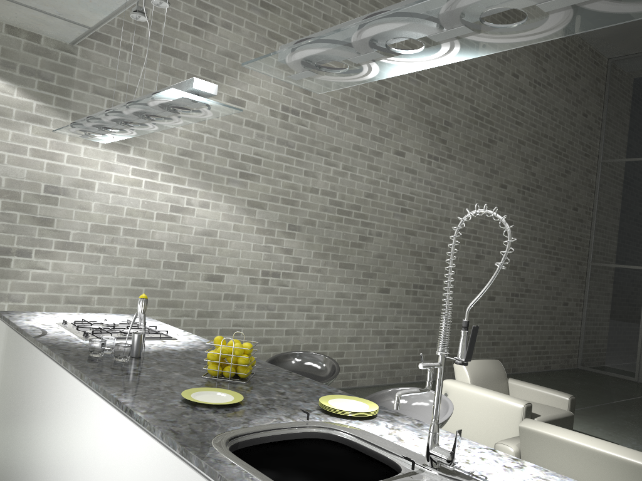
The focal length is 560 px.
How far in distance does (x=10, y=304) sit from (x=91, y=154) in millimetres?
1344

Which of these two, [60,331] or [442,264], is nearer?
[60,331]

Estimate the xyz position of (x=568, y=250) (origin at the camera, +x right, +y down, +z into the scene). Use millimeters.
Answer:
(4515, 188, 10123)

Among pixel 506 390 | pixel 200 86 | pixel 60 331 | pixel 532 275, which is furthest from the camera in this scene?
pixel 532 275

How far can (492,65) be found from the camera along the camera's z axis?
27.1 feet

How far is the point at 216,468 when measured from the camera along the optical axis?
4.45ft

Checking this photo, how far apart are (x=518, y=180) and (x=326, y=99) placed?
13.6ft

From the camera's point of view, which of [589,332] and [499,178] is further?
[589,332]

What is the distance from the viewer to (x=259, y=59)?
1.51 m

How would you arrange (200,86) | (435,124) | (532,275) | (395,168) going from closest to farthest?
(200,86), (395,168), (435,124), (532,275)

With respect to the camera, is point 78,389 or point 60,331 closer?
point 78,389

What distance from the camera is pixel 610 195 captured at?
10.5 m

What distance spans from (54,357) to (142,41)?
11.0ft

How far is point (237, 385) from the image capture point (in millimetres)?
2207

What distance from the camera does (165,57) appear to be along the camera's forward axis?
4.98 meters

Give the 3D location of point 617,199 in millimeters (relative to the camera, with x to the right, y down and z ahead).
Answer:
(5523, -764, 10343)

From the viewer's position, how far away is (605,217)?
10470 mm

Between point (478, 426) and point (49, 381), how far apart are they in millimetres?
3629

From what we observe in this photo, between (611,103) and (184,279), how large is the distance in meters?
9.21

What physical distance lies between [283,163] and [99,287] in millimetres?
2251

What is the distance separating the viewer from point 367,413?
1.94 m

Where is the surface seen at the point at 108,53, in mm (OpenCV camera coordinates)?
(-1784, -1568, 4660)

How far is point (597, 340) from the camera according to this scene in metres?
10.3
